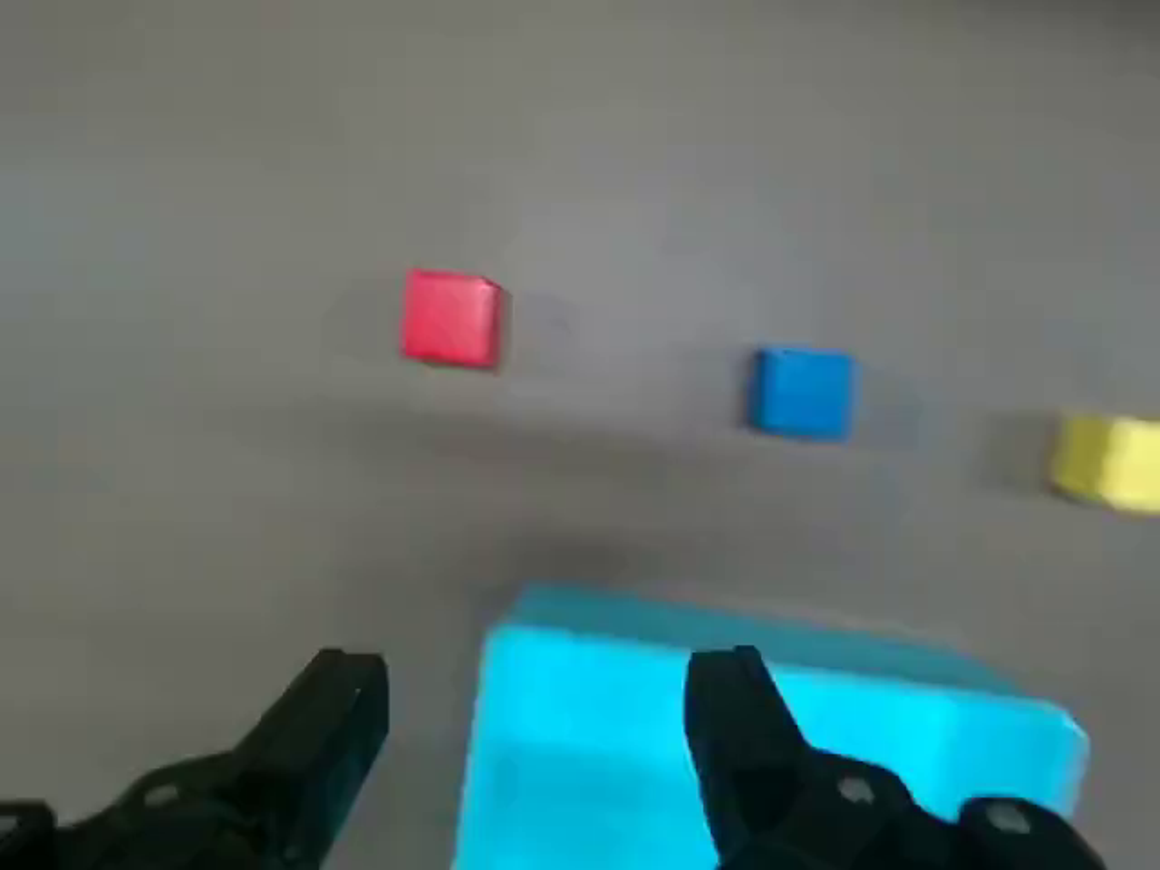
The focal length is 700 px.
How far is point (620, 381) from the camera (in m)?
0.453
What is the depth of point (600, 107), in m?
0.432
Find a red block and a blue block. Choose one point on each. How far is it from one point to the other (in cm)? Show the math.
Red block: pixel (454, 309), depth: about 40.1 cm
Blue block: pixel (800, 388), depth: about 40.2 cm
Gap across the image: about 20.3 cm
Depth gap = 40.2 - 40.1 = 0.1 cm
Total distance = sqrt(gap across the image^2 + depth gap^2) = sqrt(20.3^2 + 0.1^2) = 20.3 cm
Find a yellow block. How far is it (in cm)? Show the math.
Position in the image: (1106, 454)
Edges: (1104, 500), (1110, 417)
Apparent size = sqrt((1110 - 1104)^2 + (500 - 417)^2) = 83 px
Actual size: about 5.0 cm
Depth = focal length * actual size / apparent size = 700 * 5.0 / 83 = 42.2 cm
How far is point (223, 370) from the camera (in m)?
0.456
